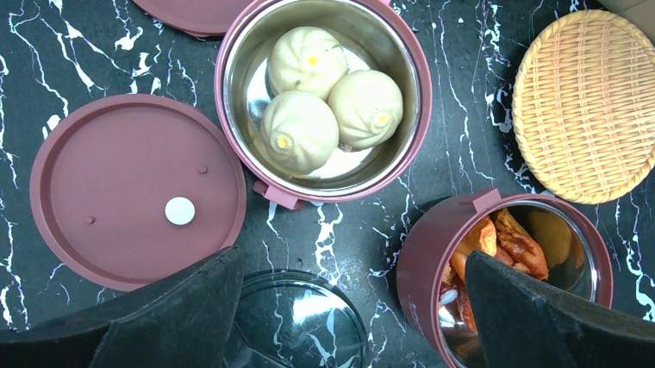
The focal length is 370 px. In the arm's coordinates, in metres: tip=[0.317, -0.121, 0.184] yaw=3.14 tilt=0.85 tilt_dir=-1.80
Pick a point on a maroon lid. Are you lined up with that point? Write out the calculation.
Maroon lid: pixel (202, 17)
Going straight down, the gripper lands at: (304, 220)
Gap right in the picture ≈ -0.077 m
Gap up in the picture ≈ 0.155 m
Picture right, in the arm's axes = (cos(yaw), sin(yaw)) = (cos(3.14), sin(3.14)) = (-1.000, 0.002)
Picture up, in the arm's axes = (-sin(yaw), cos(yaw)) = (-0.002, -1.000)
Move = gap right × picture right + gap up × picture up = -0.077 × (-1.000, 0.002) + 0.155 × (-0.002, -1.000) = (0.077, -0.155) m
Goal = tip + move = (0.317, -0.121) + (0.077, -0.155) = (0.394, -0.276) m
Distance to move = √(0.077² + (-0.155)²) = 0.173 m
Lined up (within 0.02 m)? 0.173 ≥ 0.02, so no
